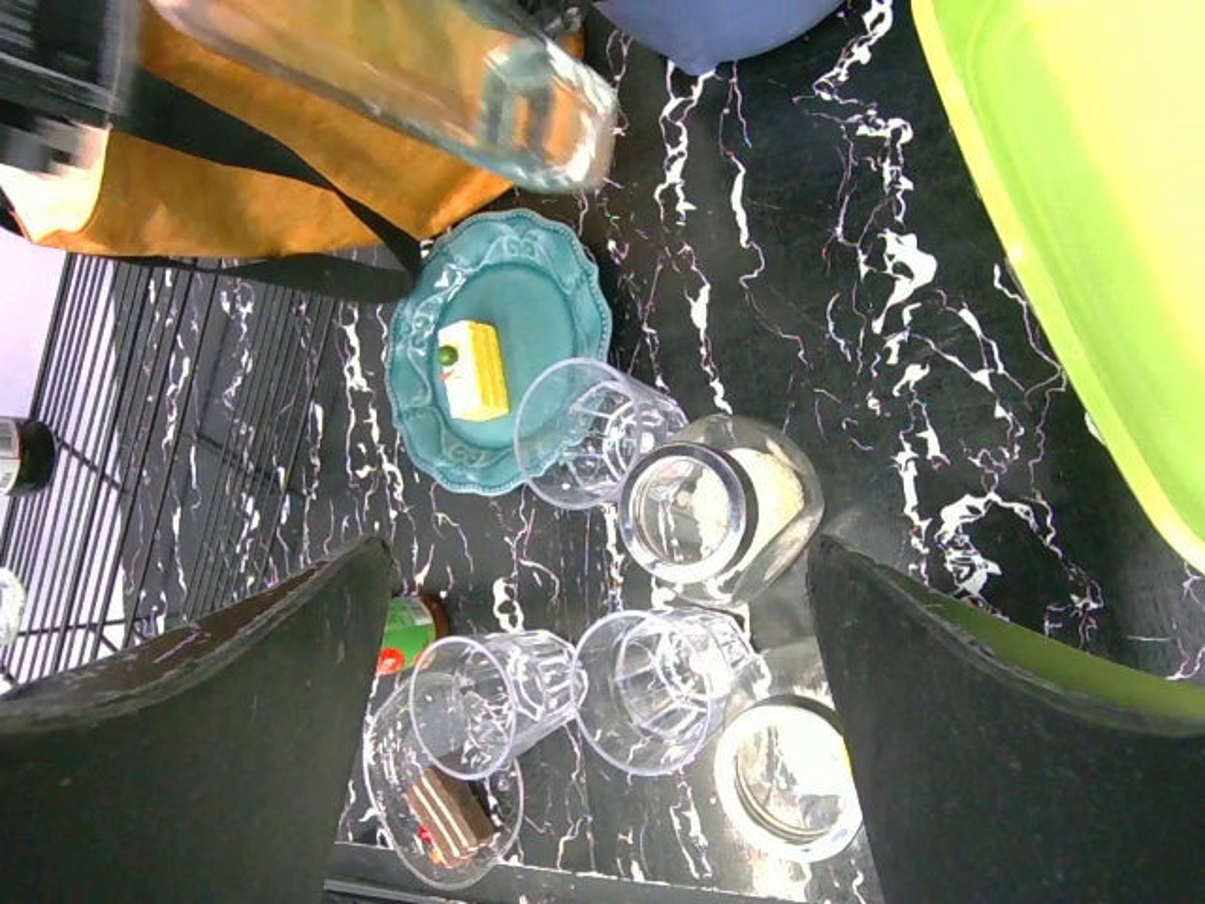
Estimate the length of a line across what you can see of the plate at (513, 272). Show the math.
True size ≈ 20.6 cm
Opposite edges: (412, 461), (568, 229)
Apparent size = √((568 − 412)² + (461 − 229)²) = 280 px
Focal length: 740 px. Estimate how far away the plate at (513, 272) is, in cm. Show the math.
Depth = focal length × true size ÷ apparent size = 740 × 20.6 ÷ 280 = 54.4 cm
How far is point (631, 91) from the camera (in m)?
0.507
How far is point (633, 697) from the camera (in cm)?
42.7
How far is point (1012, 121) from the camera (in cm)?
37.9
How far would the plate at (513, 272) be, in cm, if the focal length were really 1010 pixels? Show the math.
Depth = focal length × true size ÷ apparent size = 1010 × 20.6 ÷ 280 = 74.3 cm
